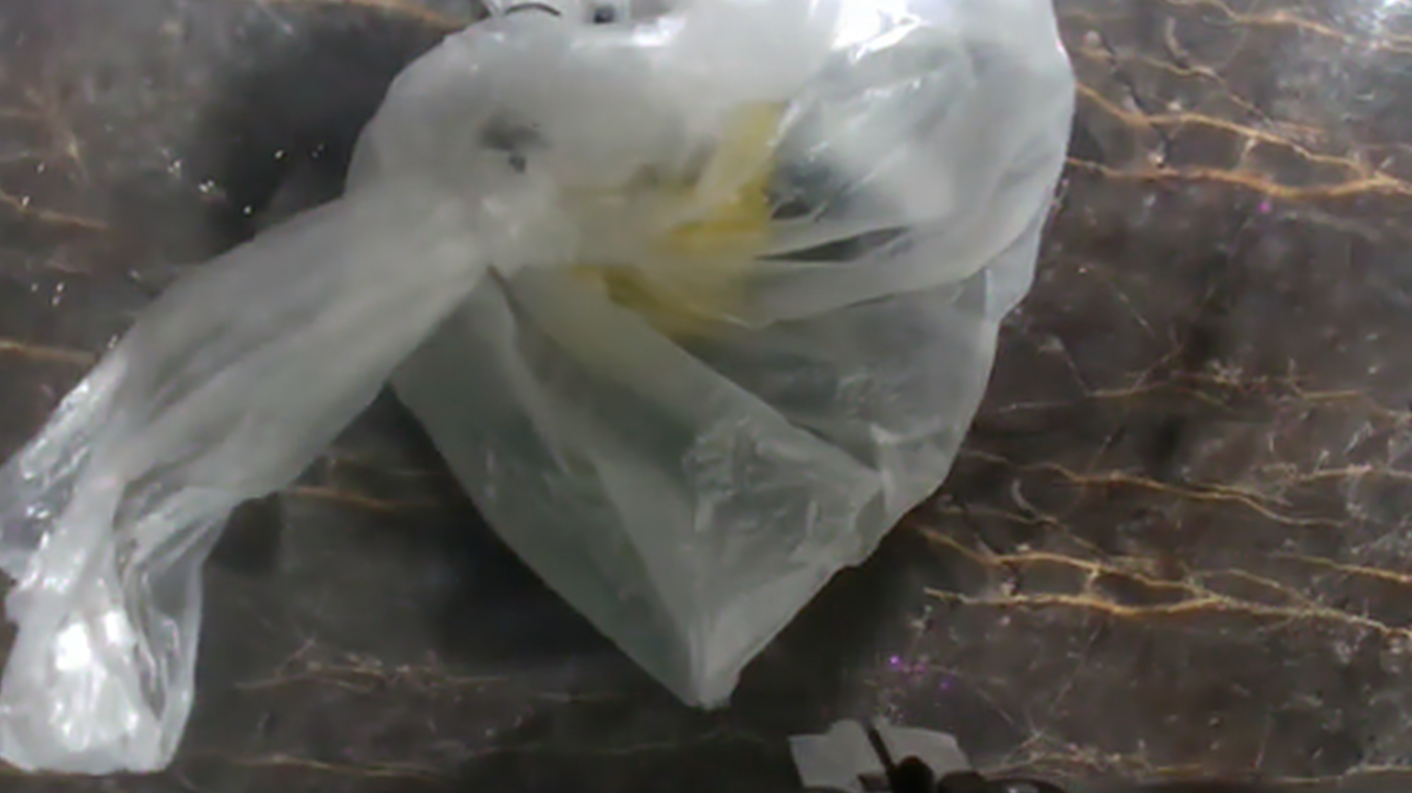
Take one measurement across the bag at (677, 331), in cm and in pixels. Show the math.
True size ~ 22.7 cm
Edge pixels: (97, 369), (1004, 310)
Apparent size = sqrt((1004 - 97)**2 + (369 - 310)**2) = 909 px
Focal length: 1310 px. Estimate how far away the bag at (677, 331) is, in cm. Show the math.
Distance from the camera = focal length * true size / apparent size = 1310 * 22.7 / 909 = 32.7 cm
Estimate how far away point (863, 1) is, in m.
0.287
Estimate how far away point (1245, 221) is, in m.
0.406
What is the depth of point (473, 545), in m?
0.425
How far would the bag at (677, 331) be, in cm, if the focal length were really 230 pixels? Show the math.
Distance from the camera = focal length * true size / apparent size = 230 * 22.7 / 909 = 5.7 cm
